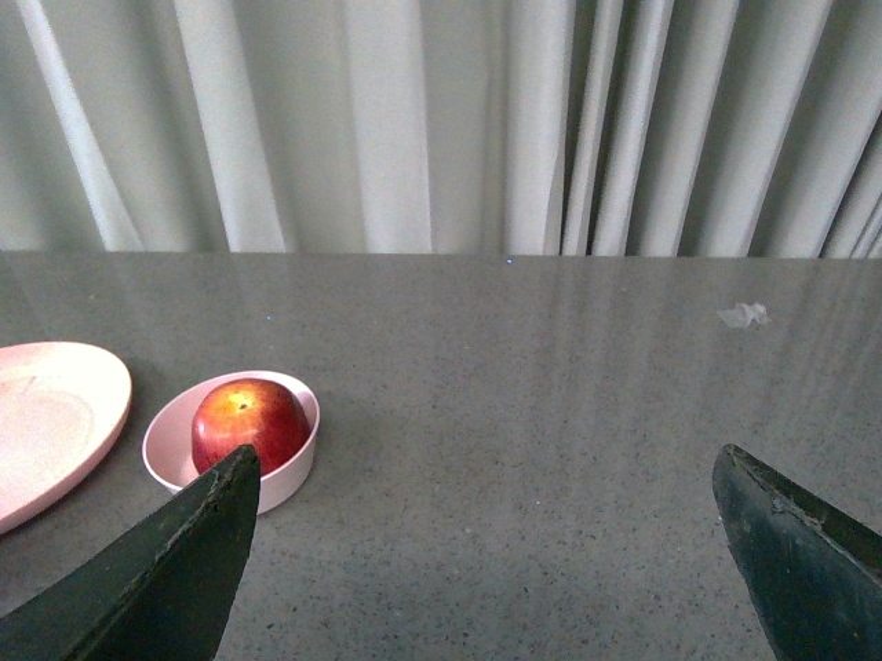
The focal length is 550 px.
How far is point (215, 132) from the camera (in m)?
0.657
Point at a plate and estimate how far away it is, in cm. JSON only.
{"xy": [65, 391], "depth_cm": 48.7}
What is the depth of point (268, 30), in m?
0.609
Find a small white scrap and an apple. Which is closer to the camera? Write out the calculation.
Small white scrap: pixel (736, 317), depth ≈ 59.2 cm
Apple: pixel (245, 412), depth ≈ 36.0 cm
Compare the depths: 36.0 < 59.2
Closer: apple
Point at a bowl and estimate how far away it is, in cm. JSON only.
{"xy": [167, 455], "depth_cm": 38.9}
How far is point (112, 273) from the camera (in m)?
0.700
